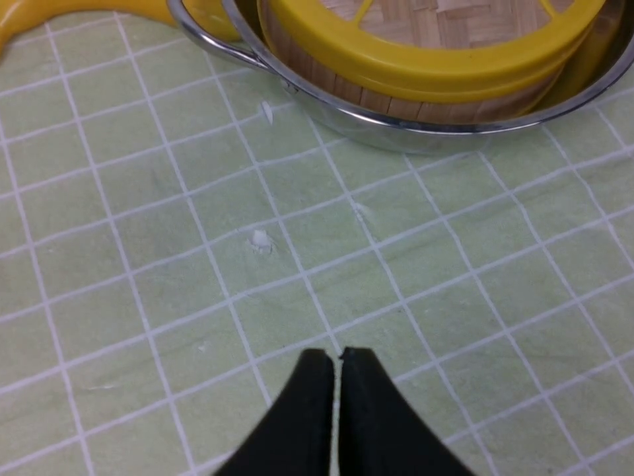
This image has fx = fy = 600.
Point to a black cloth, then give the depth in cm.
can't see any black cloth
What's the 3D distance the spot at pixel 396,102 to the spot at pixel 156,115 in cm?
about 15.9 centimeters
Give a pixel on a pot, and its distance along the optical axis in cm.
408,137, 33.6 centimeters
